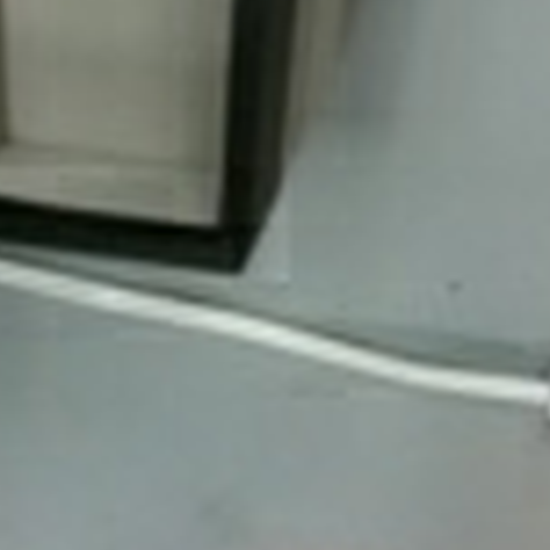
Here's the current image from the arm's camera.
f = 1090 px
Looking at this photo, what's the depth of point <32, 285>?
334 millimeters
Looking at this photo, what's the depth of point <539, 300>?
313 millimeters
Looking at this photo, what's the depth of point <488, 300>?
315 millimeters
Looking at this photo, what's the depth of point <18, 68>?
229 millimeters
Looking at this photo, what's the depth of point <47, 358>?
352 millimeters
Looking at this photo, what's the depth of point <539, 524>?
344 millimeters
